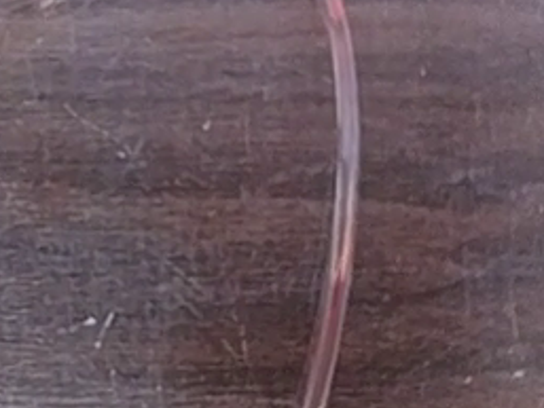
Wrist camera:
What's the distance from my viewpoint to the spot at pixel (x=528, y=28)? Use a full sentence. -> From where the picture was taken, the spot at pixel (x=528, y=28) is about 13.5 centimeters away.
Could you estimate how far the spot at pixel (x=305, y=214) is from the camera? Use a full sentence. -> The distance between the lens and the spot at pixel (x=305, y=214) is 13.2 centimeters.
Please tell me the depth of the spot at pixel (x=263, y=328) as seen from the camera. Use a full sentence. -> The spot at pixel (x=263, y=328) sits 13.0 centimeters from the camera.
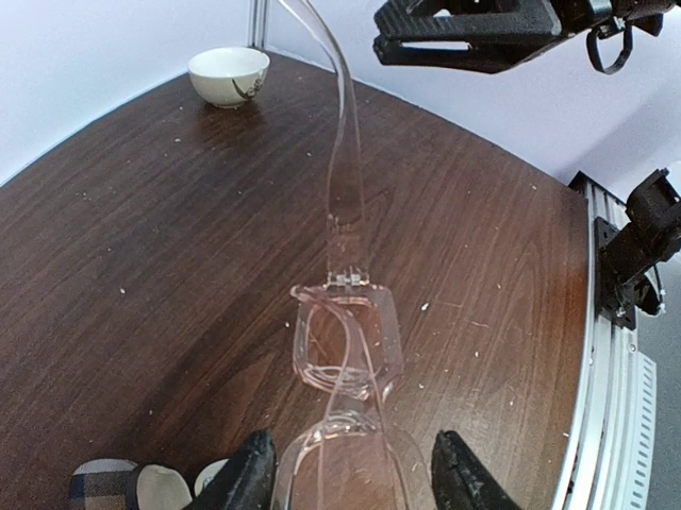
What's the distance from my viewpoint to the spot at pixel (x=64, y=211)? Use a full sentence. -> From where the picture was taken, the spot at pixel (x=64, y=211) is about 30.7 centimeters away.
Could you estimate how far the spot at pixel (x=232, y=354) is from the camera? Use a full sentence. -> The distance between the lens and the spot at pixel (x=232, y=354) is 26.2 centimeters.
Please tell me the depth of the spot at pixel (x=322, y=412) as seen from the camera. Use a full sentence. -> The spot at pixel (x=322, y=412) sits 24.9 centimeters from the camera.
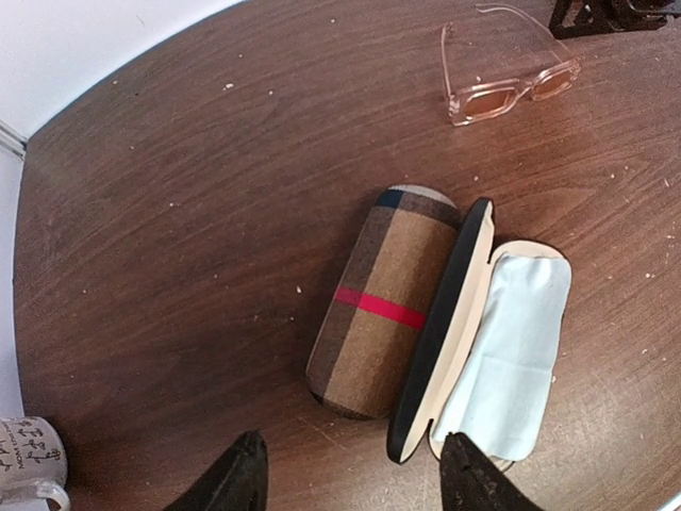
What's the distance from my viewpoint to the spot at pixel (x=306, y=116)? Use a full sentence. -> From where the picture was taken, the spot at pixel (x=306, y=116) is about 30.4 centimeters away.
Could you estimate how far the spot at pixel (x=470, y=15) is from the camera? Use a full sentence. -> The distance between the lens and the spot at pixel (x=470, y=15) is 31.9 centimeters.
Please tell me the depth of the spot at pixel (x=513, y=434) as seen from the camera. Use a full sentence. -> The spot at pixel (x=513, y=434) sits 18.7 centimeters from the camera.
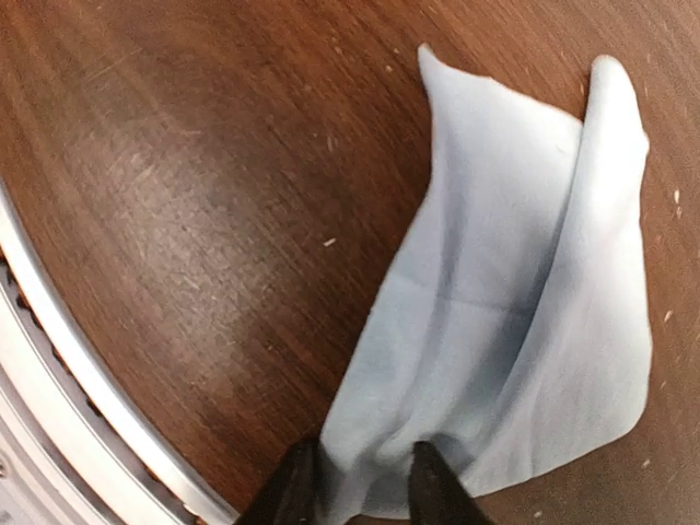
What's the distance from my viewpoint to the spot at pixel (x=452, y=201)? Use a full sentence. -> From where the picture was taken, the spot at pixel (x=452, y=201) is about 9.3 centimeters away.
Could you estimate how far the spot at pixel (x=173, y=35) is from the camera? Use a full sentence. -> The distance between the lens and the spot at pixel (x=173, y=35) is 8.6 centimeters.
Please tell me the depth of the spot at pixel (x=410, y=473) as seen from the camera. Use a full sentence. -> The spot at pixel (x=410, y=473) sits 9.0 centimeters from the camera.
